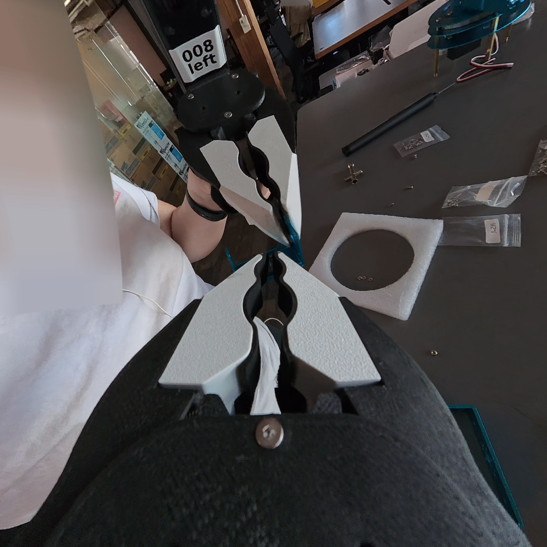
1. Find the distance between the surface at (534, 365) and the camera. Use millimeters.
About 165 millimetres from the camera.
2. Estimate depth: the surface at (489, 77). Use millimeters.
About 345 millimetres from the camera.
3. What's the distance to the surface at (546, 74) from the camera position? Use millimeters.
I'd say 300 millimetres.
